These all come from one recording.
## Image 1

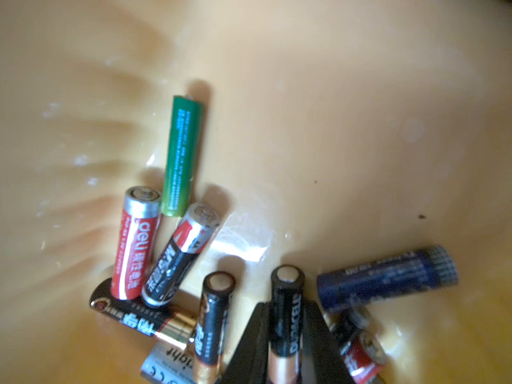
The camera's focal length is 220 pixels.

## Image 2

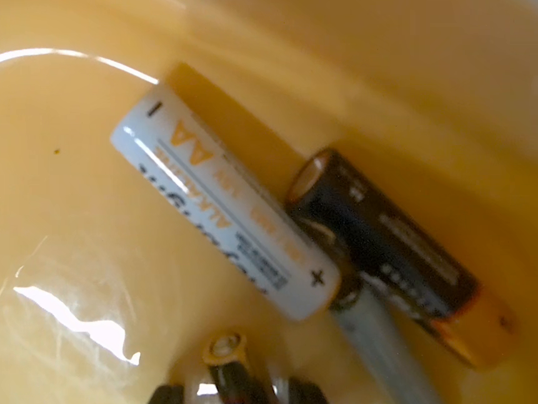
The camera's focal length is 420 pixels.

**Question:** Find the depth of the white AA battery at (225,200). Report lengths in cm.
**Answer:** Its depth is about 7.3 cm.

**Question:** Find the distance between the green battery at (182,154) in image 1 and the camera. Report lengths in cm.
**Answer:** Roughly 7.8 cm from the viewpoint.

